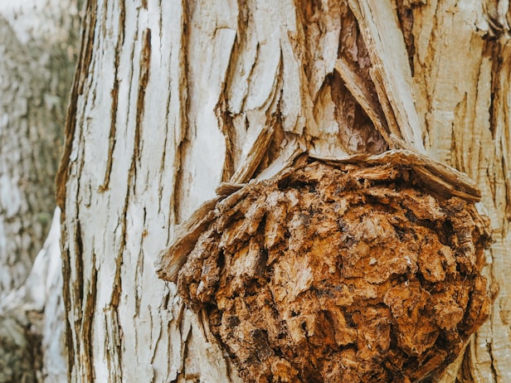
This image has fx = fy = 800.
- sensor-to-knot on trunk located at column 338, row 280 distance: 542 mm.
